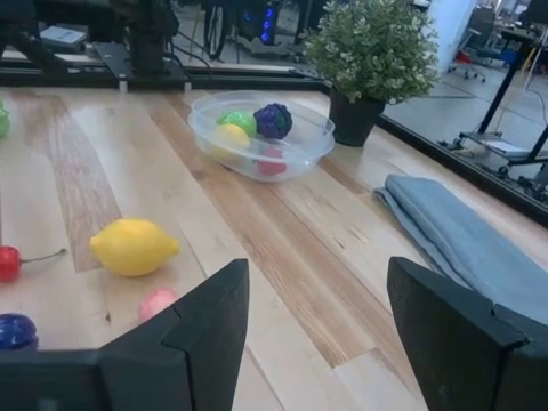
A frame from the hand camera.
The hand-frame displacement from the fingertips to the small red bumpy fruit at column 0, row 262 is 20 cm to the left, 6 cm down and 12 cm forward.
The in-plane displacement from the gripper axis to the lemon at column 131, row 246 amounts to 12 cm to the left and 6 cm down.
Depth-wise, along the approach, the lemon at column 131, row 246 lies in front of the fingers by 14 cm.
